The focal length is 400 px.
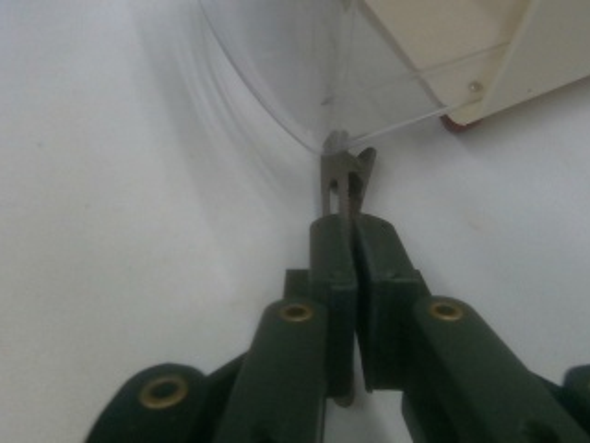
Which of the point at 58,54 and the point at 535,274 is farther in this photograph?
the point at 58,54

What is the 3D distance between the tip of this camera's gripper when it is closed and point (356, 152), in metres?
0.038

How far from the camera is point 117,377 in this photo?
0.109 m

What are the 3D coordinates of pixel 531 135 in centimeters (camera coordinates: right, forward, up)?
(8.8, 14.5, 3.2)

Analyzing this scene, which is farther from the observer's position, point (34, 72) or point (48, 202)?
point (34, 72)

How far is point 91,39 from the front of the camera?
0.564 feet

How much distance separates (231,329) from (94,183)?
0.228 ft

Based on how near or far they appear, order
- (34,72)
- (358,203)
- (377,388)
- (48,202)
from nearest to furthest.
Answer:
1. (377,388)
2. (358,203)
3. (48,202)
4. (34,72)

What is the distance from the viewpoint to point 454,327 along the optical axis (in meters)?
0.063

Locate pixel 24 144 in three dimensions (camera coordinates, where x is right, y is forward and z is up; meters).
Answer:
(-0.096, 0.145, 0.027)

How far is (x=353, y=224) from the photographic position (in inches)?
3.81

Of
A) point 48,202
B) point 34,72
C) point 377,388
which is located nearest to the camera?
point 377,388

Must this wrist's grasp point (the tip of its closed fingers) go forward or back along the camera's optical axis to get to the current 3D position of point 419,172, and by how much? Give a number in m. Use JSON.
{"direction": "forward", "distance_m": 0.026}

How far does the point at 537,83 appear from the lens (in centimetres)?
12.0

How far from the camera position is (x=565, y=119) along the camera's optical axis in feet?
0.487

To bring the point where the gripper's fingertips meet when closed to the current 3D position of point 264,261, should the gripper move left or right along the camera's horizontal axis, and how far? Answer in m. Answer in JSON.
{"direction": "left", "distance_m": 0.023}

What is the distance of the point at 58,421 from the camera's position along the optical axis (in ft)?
0.342

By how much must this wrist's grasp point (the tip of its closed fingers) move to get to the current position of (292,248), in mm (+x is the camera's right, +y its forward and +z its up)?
(-15, 14, -2)

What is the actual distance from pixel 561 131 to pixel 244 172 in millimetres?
119

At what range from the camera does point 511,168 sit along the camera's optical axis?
0.452 feet

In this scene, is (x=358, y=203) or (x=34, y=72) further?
(x=34, y=72)

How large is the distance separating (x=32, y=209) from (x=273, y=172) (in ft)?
0.260

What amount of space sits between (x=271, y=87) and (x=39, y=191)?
90 millimetres

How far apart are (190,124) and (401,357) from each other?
0.113m

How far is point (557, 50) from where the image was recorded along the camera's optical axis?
109 mm

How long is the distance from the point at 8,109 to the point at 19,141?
17 millimetres

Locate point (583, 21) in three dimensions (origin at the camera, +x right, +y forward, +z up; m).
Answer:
(0.077, 0.102, 0.053)
